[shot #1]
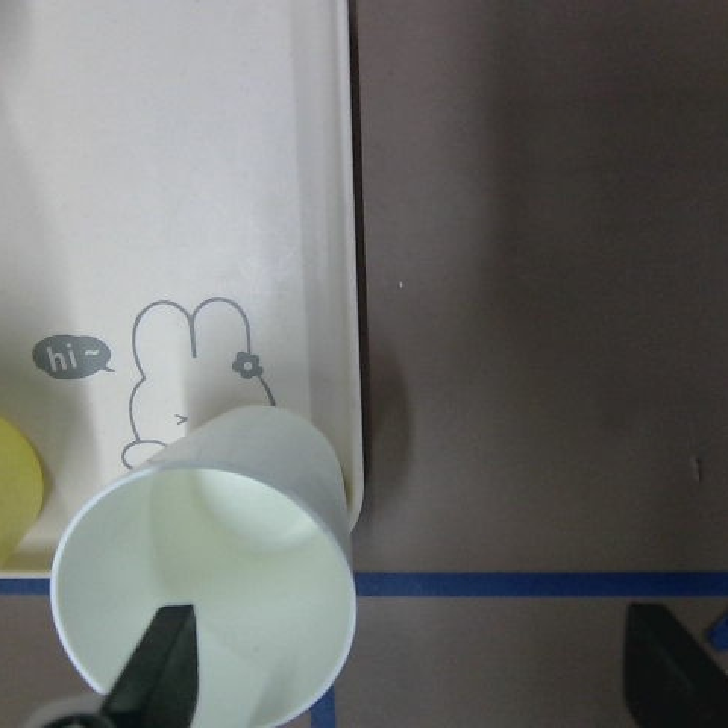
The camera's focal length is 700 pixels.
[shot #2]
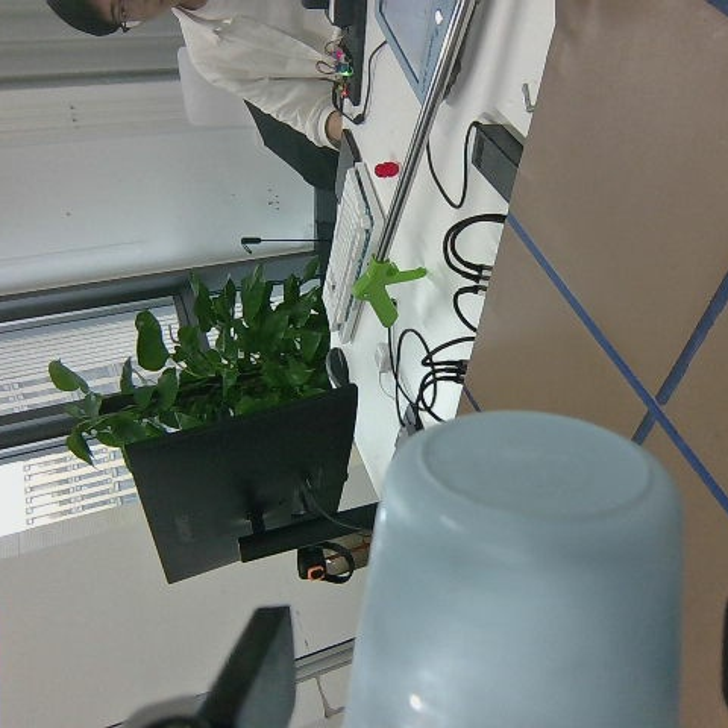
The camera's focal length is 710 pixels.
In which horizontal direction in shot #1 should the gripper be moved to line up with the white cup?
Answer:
Left.
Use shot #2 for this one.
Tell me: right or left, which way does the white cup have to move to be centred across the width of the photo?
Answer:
Left.
